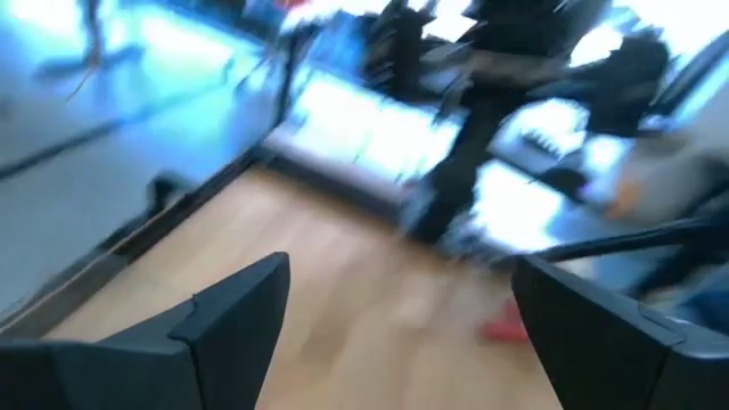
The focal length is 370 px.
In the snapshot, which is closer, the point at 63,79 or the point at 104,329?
the point at 104,329

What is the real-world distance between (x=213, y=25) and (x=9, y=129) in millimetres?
1918

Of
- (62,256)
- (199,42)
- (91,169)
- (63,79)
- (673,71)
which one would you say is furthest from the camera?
(199,42)

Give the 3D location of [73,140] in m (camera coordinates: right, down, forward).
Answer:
(-1.470, -0.338, 1.818)

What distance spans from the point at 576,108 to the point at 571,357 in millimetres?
211

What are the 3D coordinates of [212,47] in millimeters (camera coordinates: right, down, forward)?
(-1347, -1396, 3168)

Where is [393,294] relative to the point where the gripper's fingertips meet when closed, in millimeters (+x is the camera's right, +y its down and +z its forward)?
(29, 112, 452)

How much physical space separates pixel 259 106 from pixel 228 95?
0.239 m

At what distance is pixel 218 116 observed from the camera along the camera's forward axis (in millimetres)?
2387

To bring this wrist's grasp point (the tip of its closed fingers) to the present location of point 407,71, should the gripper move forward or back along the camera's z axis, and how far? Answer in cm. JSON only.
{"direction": "forward", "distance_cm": 15.6}

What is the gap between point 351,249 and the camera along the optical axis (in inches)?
23.79

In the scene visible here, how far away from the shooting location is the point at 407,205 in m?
0.720

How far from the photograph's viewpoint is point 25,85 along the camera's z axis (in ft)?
6.651

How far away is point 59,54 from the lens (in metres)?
2.368

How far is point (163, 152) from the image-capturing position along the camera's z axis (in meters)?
1.962

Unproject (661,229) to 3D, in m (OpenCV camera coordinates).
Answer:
(0.446, 0.032, 0.554)

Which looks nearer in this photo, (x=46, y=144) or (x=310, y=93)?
(x=46, y=144)

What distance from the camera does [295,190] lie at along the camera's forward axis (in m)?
0.678

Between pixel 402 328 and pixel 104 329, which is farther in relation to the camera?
pixel 402 328

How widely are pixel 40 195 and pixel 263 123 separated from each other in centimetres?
128.3

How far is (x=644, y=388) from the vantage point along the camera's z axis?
0.062 metres

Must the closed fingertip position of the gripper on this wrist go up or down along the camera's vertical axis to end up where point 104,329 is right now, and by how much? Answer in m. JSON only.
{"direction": "down", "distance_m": 0.112}

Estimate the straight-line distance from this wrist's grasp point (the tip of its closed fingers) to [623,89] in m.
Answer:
0.214

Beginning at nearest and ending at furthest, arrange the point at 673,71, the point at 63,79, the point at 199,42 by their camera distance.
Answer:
the point at 673,71
the point at 63,79
the point at 199,42

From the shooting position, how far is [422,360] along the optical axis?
48.8 centimetres

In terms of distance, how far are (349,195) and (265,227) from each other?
17.3 cm

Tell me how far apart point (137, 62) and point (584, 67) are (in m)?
3.116
